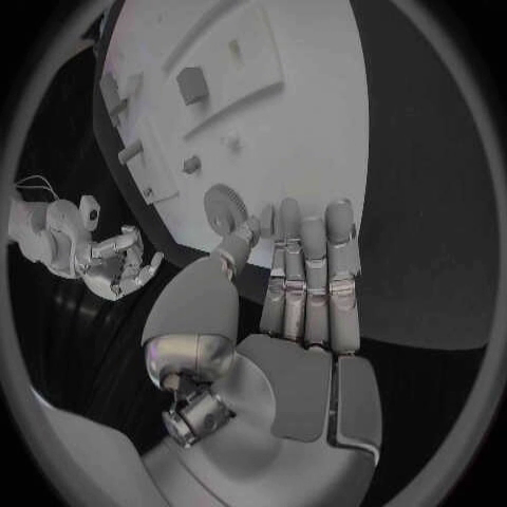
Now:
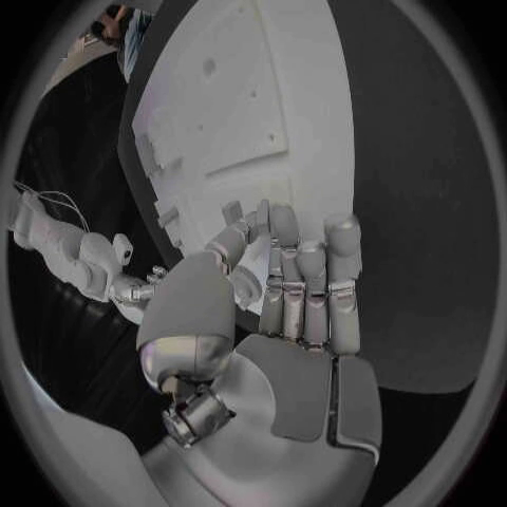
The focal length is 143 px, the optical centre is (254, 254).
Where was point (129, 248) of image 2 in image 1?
[95, 207]
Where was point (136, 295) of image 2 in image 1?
[95, 253]
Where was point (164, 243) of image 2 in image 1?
[142, 211]
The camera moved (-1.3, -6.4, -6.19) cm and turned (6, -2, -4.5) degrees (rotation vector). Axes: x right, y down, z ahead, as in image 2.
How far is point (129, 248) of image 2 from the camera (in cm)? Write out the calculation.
In image 1: (95, 207)
Lens distortion: too large to triangulate
Depth by eye ~ 23.7 cm
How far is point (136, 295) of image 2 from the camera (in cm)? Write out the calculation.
In image 1: (95, 253)
Lens distortion: too large to triangulate
Depth by eye ~ 20.1 cm
